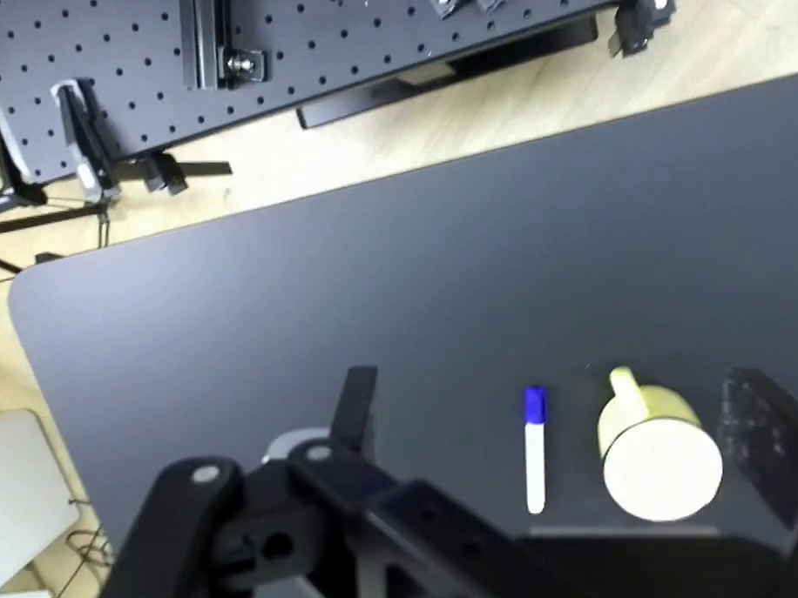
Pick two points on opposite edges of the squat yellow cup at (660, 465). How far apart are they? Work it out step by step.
True size ≈ 11.5 cm
Opposite edges: (612, 397), (693, 512)
Size in pixels = √((693 - 612)² + (512 - 397)²) = 141 px
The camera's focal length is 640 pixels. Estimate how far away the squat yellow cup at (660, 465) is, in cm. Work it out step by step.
Depth = focal length × true size / size in pixels = 640 × 11.5 / 141 = 52.2 cm
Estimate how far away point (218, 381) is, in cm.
65.5
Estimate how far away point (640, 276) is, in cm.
56.3
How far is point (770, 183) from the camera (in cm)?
52.7
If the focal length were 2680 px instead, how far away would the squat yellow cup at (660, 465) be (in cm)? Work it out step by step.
Depth = focal length × true size / size in pixels = 2680 × 11.5 / 141 = 218.6 cm
